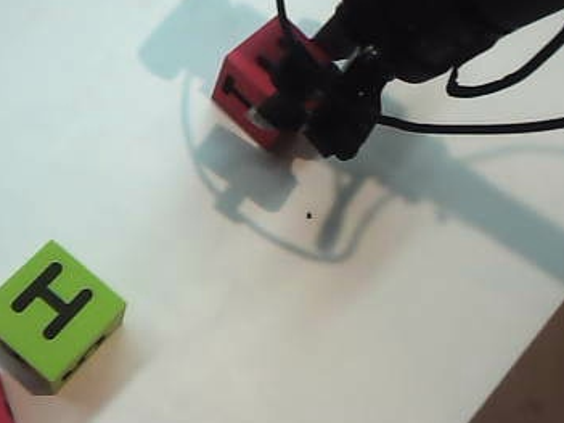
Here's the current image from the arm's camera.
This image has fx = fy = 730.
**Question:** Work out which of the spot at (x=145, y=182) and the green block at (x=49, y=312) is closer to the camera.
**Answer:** That's the green block at (x=49, y=312).

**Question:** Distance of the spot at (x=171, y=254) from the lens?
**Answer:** The camera is 0.429 m from the spot at (x=171, y=254).

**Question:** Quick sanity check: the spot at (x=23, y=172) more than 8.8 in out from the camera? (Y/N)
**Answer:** Y

